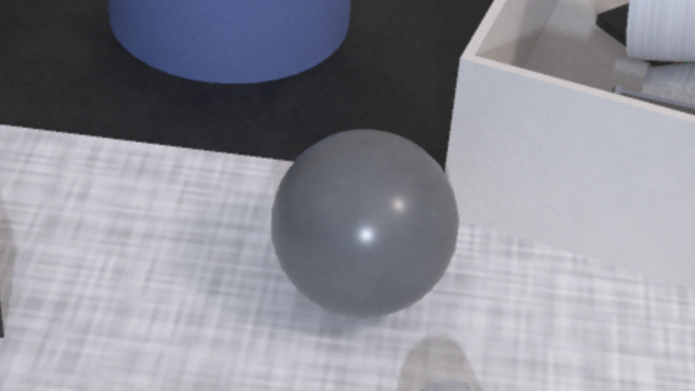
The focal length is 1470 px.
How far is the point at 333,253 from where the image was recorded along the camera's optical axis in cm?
49.2

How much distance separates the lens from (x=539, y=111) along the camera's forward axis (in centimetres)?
53.3

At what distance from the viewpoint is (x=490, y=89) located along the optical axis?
0.54 metres

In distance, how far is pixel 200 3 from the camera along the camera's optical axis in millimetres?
617

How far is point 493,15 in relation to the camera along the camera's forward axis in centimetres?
55.5

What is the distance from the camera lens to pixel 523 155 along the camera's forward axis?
1.797ft

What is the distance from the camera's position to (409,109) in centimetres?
63.6

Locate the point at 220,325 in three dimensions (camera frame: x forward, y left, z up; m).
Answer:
(0.526, 0.045, -0.046)

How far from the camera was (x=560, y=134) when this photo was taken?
53.5 centimetres

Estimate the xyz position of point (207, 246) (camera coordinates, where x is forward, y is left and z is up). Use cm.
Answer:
(55.7, 5.3, -1.9)

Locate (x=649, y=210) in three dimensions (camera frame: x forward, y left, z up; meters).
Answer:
(0.541, -0.113, -0.006)

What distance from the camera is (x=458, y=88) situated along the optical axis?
1.772 ft
